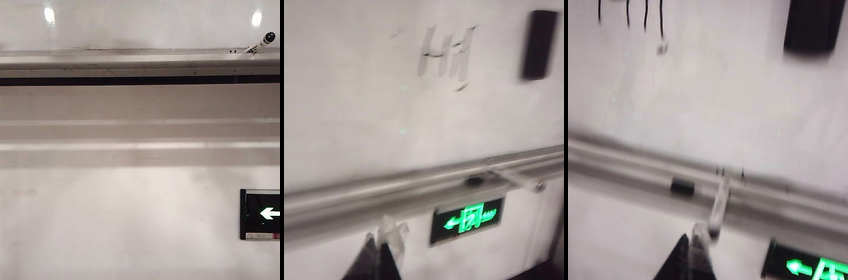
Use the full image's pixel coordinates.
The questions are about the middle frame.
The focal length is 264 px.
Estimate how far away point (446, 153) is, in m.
0.51
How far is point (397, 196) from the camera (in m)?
0.47
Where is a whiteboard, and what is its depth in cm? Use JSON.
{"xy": [326, 87], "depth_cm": 35.7}
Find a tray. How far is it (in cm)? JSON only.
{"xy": [326, 210], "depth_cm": 41.3}
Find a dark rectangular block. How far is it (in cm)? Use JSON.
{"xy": [539, 44], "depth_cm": 50.0}
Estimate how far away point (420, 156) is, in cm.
48.3
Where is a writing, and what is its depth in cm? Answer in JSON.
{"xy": [446, 52], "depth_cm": 42.9}
